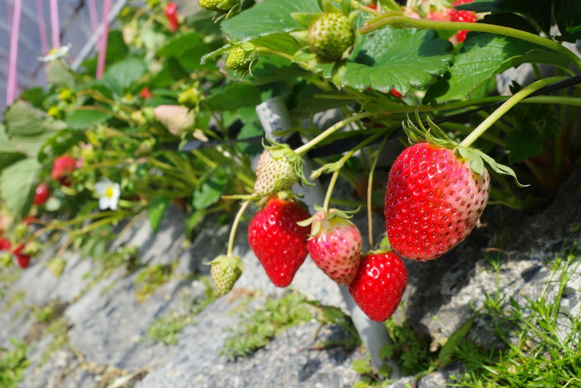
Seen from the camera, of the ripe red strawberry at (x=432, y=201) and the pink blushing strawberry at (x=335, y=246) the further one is the pink blushing strawberry.
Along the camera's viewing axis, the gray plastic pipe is 36.3 cm out.
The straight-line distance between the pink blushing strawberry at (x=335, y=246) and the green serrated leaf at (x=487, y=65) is 10.8 cm.
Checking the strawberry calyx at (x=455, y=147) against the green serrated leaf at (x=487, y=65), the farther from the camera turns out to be the green serrated leaf.
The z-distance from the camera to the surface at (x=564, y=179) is 39.7 cm.
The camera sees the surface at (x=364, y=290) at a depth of 31.7 cm.
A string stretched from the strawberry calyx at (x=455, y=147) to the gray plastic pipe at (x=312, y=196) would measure 12.7 cm.
